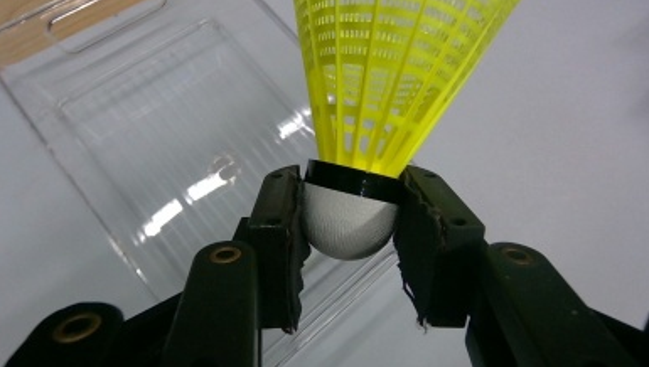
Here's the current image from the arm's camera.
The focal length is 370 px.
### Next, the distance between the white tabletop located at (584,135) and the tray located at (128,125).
39.1 cm

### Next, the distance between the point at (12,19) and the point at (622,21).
57.3 cm

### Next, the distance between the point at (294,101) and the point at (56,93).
18.9 cm

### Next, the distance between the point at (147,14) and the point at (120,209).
17.5 cm

